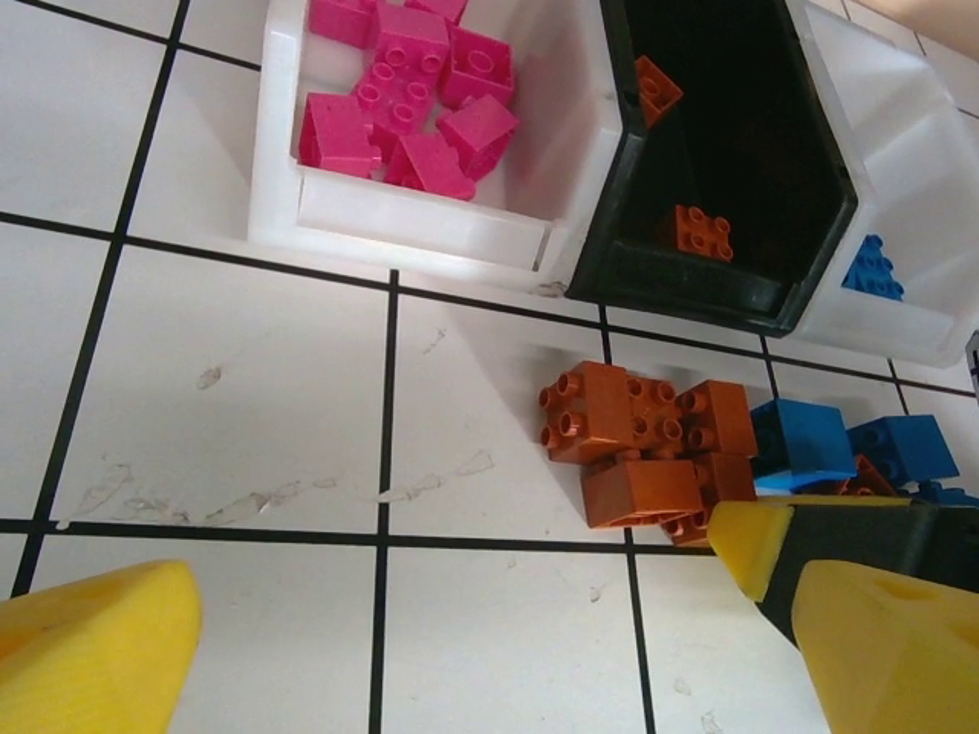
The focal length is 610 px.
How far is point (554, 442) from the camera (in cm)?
23.4
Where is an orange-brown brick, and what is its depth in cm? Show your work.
Location: (715, 416)
Endpoints: (710, 380), (721, 451)
Size in pixels = √((721 − 710)² + (451 − 380)²) = 72 px
Actual size ≈ 3.0 cm
Distance = focal length × actual size ÷ size in pixels = 610 × 3.0 ÷ 72 = 25.4 cm
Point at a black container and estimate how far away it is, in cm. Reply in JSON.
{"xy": [745, 152], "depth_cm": 31.3}
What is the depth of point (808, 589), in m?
0.091
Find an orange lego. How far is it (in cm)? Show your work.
Location: (627, 493)
Endpoints: (583, 496), (698, 488)
Size in pixels = √((698 − 583)² + (496 − 488)²) = 115 px
Actual size ≈ 4.3 cm
Distance = focal length × actual size ÷ size in pixels = 610 × 4.3 ÷ 115 = 22.8 cm
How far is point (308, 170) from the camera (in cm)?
19.8
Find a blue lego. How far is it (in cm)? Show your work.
Location: (803, 447)
Endpoints: (790, 401), (808, 483)
Size in pixels = √((808 − 790)² + (483 − 401)²) = 84 px
Actual size ≈ 3.6 cm
Distance = focal length × actual size ÷ size in pixels = 610 × 3.6 ÷ 84 = 26.1 cm
